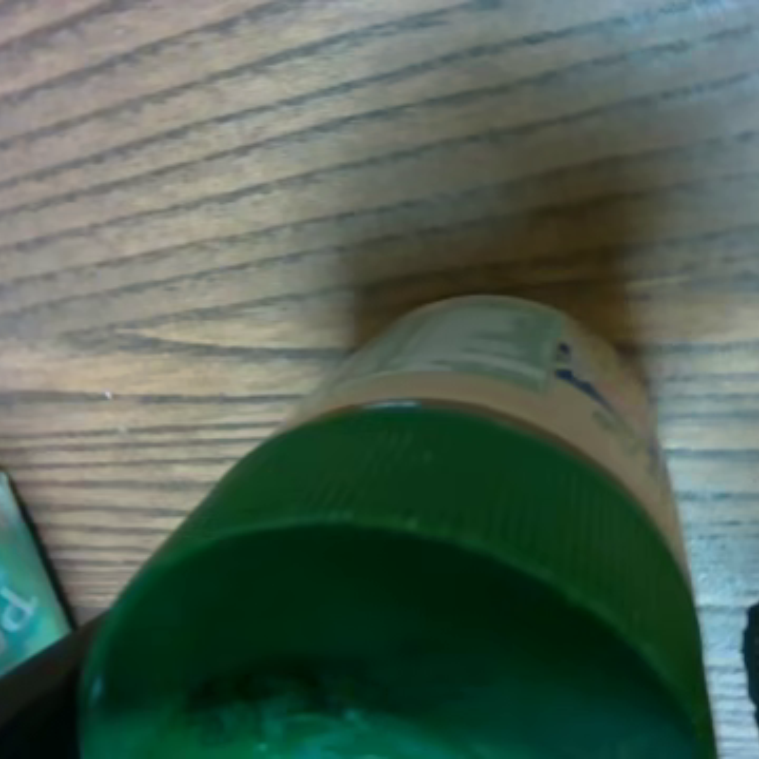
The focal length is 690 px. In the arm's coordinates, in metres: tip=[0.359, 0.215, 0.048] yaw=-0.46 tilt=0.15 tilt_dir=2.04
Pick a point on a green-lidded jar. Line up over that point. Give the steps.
Green-lidded jar: at (412, 597)
Where the gripper would land: (514, 456)
Error right in the image: about -0.002 m
Error up in the image: about 0.027 m, ignoring height (the point only appears below the landing spot because of the viewpoint)
Image right, in the arm's axes = (cos(yaw), sin(yaw)) = (cos(-0.46), sin(-0.46)) = (0.896, -0.444)
Image up, in the arm's axes = (-sin(yaw), cos(yaw)) = (0.444, 0.896)
Move = error right * image right + error up * image up = -0.002 * (0.896, -0.444) + 0.027 * (0.444, 0.896) = (0.010, 0.025) m
Target = tip + move = (0.359, 0.215) + (0.010, 0.025) = (0.369, 0.240) m
Length of the move = sqrt(0.010^2 + 0.025^2) = 0.027 m
Lined up before the move (within 0.02 m)? 0.027 >= 0.02, so no
